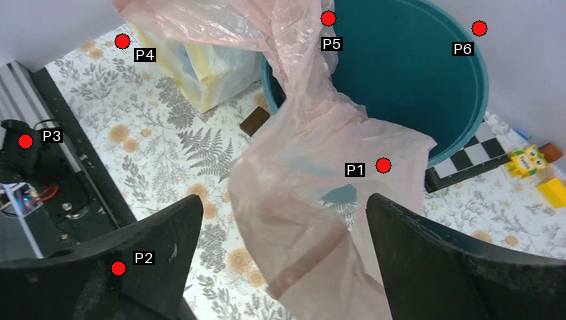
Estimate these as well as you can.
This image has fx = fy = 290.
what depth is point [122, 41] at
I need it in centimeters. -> 66.7 cm
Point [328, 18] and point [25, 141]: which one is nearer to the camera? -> Point [328, 18]
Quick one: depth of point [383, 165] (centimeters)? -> 22.9 cm
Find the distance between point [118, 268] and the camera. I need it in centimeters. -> 7.5 cm
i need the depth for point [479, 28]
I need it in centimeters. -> 53.2 cm
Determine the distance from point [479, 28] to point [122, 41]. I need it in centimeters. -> 75.5 cm
